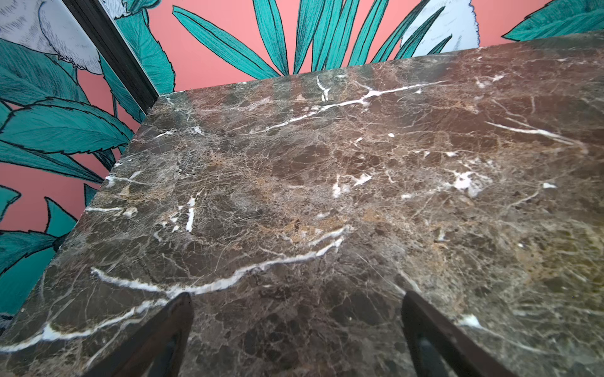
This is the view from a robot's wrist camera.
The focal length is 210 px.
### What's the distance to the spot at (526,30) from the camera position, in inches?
14.1 inches.

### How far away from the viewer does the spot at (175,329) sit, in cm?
8.0 centimetres.

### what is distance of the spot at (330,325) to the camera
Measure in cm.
14.3 centimetres.

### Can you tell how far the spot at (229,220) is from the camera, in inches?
8.0 inches.

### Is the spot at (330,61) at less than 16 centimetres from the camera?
No.

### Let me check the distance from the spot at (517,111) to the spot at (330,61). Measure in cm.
27.2 centimetres.

